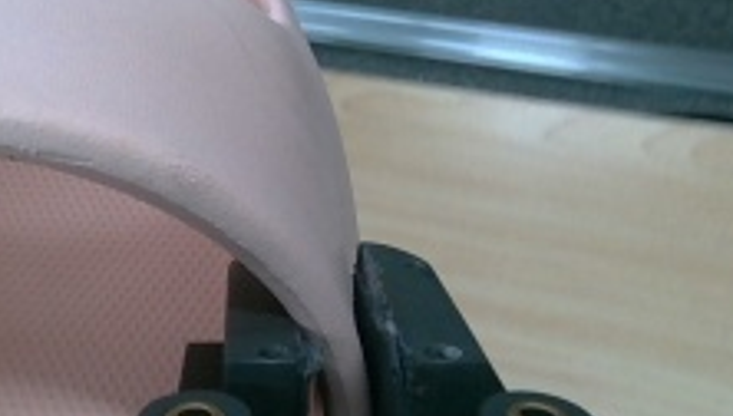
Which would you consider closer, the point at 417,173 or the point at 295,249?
the point at 295,249

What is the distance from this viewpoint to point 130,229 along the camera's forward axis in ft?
0.557

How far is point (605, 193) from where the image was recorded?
32.7cm

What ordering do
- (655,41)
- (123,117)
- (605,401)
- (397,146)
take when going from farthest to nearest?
(655,41) → (397,146) → (605,401) → (123,117)

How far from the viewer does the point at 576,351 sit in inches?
11.34

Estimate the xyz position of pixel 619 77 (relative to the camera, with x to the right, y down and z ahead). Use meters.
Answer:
(0.399, -0.206, 1.240)

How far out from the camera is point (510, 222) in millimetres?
318

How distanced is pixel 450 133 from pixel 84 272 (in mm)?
212

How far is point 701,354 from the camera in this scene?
28.8 centimetres

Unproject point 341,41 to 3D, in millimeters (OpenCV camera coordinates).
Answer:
(-47, -285, 1271)

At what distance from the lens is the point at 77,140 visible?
0.232ft

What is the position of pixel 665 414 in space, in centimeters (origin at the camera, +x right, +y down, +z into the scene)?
(10.9, 7.6, 27.5)

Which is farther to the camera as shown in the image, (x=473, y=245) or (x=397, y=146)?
(x=397, y=146)

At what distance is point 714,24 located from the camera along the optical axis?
1.304 meters

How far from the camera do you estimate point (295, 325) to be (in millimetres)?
83

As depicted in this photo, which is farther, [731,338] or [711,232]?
[711,232]

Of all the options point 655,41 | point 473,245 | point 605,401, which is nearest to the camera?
point 605,401

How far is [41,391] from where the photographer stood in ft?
0.506

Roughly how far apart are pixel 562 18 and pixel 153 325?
4.114 feet

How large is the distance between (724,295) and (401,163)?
0.460 feet

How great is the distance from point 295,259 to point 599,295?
24.2 centimetres

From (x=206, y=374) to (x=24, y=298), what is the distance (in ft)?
0.330

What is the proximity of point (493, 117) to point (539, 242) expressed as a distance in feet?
0.222
